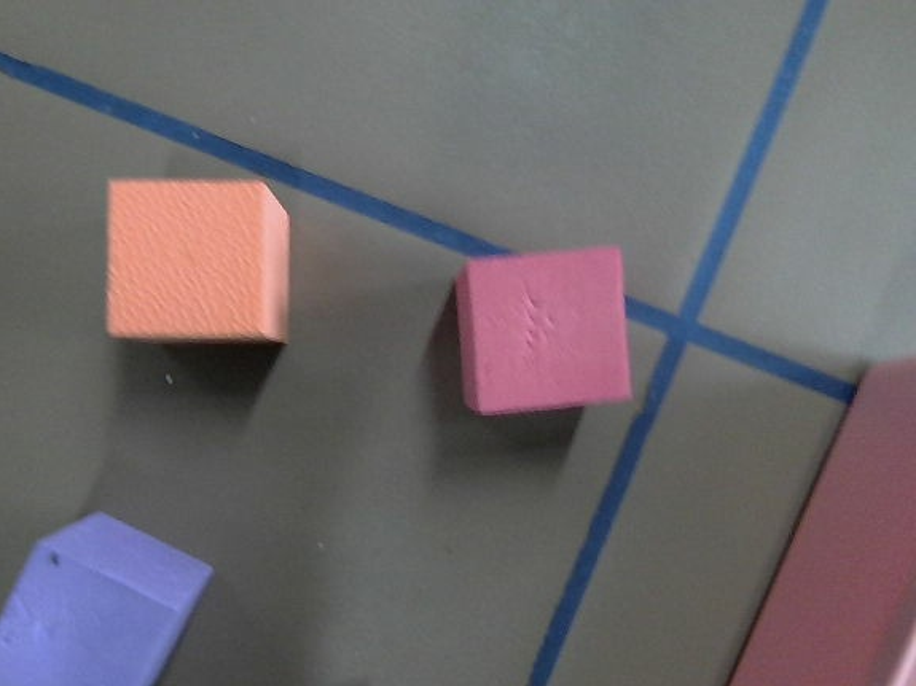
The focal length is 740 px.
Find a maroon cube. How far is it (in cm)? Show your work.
Position in the image: (542, 330)
Edges: (537, 253), (549, 409)
Size in pixels = √((549 - 537)² + (409 - 253)²) = 156 px
Real size ≈ 6.1 cm
Distance from the camera = focal length × real size / size in pixels = 740 × 6.1 / 156 = 28.9 cm
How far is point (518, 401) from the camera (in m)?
0.29
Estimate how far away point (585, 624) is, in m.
0.35
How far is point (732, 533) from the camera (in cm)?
34.8
